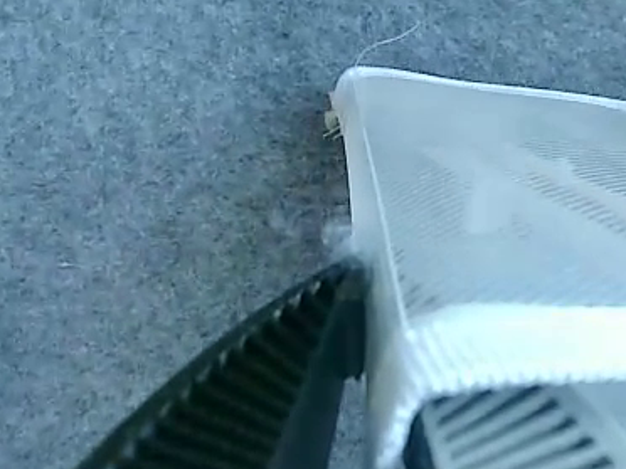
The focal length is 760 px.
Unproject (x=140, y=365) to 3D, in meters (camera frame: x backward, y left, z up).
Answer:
(-0.295, 0.063, -0.048)

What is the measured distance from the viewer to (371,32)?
0.317 metres

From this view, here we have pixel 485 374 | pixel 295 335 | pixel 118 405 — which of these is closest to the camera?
pixel 485 374

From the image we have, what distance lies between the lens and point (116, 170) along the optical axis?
309mm

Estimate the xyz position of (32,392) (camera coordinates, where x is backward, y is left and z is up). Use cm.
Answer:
(-29.5, 10.1, -5.7)

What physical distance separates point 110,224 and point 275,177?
0.215 ft

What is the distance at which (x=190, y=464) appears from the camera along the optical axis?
0.089 m

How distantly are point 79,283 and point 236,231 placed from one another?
0.200 ft

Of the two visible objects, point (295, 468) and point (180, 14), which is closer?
point (295, 468)

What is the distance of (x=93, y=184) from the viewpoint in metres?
0.308

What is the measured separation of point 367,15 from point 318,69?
0.032 meters

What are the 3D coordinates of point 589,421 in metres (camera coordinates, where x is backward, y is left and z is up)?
(-0.089, -0.032, -0.022)

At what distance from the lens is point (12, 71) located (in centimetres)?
31.7

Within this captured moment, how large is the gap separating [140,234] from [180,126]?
4.6cm

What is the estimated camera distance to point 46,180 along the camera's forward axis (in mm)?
309

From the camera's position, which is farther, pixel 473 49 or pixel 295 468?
pixel 473 49

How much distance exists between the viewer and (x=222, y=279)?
0.299 m

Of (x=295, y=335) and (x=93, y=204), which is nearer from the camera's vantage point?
(x=295, y=335)

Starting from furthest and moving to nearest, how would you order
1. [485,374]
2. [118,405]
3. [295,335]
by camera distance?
[118,405], [295,335], [485,374]

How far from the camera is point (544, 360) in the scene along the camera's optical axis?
0.094 meters

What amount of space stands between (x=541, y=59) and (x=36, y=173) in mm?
210

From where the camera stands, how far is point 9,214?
307 mm

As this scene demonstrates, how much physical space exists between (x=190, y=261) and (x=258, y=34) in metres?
0.098
